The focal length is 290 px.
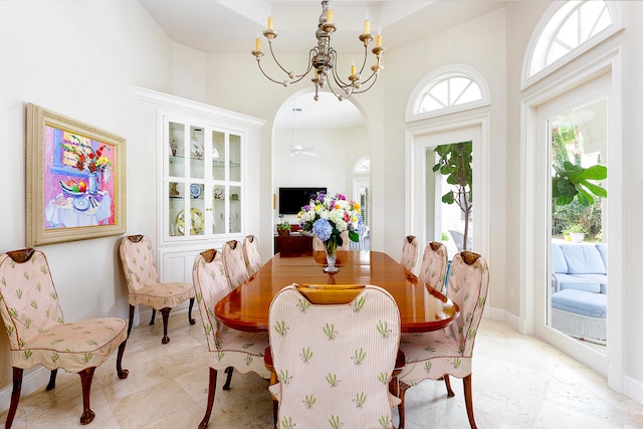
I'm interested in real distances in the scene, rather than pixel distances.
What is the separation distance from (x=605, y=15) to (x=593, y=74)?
1.34ft

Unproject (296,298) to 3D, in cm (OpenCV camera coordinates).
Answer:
(-8, 29, 99)

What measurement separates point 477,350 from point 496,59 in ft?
9.70

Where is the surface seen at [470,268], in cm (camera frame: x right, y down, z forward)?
(81, 29, 159)

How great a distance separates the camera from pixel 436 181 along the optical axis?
3729mm

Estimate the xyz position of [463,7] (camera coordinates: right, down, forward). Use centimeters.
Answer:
(151, -219, 310)

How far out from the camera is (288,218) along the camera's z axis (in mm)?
8219

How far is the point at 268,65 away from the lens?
13.2ft

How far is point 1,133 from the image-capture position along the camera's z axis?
5.71 ft

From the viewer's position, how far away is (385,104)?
4.04 m

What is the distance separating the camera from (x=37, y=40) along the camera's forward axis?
6.34ft

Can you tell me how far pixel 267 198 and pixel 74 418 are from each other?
9.40ft

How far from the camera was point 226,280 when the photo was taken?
184 centimetres

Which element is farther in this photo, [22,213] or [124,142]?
[124,142]

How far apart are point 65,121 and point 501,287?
4.23 metres

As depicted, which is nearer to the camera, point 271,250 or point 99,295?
point 99,295

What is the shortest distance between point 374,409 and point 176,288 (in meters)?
2.34

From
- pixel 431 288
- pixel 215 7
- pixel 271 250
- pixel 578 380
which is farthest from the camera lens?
pixel 271 250

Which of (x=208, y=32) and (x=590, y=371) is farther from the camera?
(x=208, y=32)

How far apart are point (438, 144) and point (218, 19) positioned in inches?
117

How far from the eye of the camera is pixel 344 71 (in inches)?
161

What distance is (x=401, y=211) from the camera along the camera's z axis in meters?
3.93

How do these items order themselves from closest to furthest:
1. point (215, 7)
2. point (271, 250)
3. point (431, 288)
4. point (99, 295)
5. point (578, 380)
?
point (431, 288)
point (578, 380)
point (99, 295)
point (215, 7)
point (271, 250)
